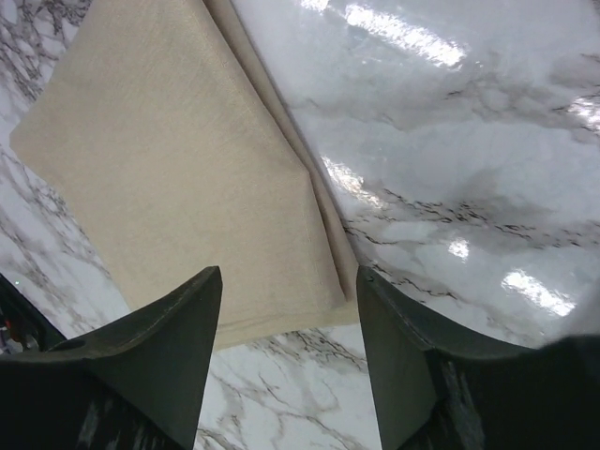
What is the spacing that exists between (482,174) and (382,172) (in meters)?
0.047

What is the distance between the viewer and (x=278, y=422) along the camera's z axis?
301mm

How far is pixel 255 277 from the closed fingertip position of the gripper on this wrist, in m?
0.116

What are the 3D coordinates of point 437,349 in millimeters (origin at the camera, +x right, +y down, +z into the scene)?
(25, 23, 68)

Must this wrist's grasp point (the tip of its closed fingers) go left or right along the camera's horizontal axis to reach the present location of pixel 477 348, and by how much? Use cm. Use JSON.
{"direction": "right", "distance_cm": 3.9}

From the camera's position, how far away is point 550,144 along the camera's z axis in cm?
15.1

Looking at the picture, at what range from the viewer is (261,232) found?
244mm

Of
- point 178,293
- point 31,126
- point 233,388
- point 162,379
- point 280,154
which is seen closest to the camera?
point 162,379

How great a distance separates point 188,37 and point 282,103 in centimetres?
7.6

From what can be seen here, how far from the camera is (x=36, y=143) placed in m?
0.347

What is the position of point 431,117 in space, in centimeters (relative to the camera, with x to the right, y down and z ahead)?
(6.0, -5.1, 17.1)

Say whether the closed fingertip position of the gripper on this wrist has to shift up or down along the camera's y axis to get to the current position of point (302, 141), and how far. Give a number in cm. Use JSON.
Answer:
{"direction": "up", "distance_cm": 6.8}

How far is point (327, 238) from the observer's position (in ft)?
0.723

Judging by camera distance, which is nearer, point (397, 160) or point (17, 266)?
point (397, 160)

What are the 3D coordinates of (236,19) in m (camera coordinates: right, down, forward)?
(-0.037, -0.115, 0.203)

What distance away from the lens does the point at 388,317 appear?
0.094 metres

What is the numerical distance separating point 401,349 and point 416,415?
0.014 m

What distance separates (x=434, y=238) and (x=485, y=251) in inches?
0.96

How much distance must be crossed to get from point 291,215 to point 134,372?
0.530 ft

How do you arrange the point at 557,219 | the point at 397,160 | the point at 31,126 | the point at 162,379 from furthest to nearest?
the point at 31,126
the point at 397,160
the point at 557,219
the point at 162,379

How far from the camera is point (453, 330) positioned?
82mm

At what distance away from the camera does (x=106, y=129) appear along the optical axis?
28.9 centimetres

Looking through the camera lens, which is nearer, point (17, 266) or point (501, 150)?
point (501, 150)

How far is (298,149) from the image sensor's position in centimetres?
21.2

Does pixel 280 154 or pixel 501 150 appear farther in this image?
pixel 280 154

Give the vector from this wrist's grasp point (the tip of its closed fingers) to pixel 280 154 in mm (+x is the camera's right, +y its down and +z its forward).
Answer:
(-7, -62, 66)

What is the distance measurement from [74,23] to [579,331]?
0.371 metres
